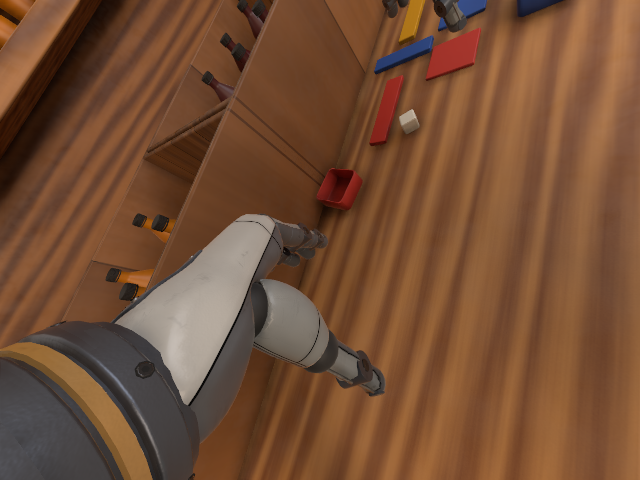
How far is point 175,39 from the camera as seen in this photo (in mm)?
912

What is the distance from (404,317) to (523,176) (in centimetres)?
27.0

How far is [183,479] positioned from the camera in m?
0.055

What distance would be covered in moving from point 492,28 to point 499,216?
1.310 ft

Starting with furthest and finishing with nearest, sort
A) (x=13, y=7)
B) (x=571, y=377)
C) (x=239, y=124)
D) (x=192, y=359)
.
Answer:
(x=13, y=7), (x=239, y=124), (x=571, y=377), (x=192, y=359)

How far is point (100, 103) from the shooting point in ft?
2.543

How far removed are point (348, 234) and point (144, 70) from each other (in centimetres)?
96.6

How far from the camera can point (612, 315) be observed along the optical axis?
0.831 feet

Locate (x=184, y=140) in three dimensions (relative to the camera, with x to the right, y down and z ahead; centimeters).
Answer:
(-29.9, -22.0, 52.9)

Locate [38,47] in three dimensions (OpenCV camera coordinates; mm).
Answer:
(-628, -430, 536)

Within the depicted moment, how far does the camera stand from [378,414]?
1.167 ft

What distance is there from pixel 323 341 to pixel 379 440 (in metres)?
0.344

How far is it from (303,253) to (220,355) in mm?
155

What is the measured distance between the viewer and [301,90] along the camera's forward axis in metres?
0.496

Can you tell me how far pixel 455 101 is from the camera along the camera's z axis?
458 mm

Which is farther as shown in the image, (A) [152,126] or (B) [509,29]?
(A) [152,126]

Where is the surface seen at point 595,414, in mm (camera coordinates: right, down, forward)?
(274, 174, 239)

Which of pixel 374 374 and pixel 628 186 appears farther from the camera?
pixel 628 186

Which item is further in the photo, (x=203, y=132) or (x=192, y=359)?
(x=203, y=132)

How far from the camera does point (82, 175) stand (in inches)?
29.87

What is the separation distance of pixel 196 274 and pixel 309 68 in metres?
0.565

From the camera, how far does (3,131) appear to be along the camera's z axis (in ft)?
1.816

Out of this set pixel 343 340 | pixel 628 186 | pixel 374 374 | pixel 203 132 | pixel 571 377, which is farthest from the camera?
pixel 203 132
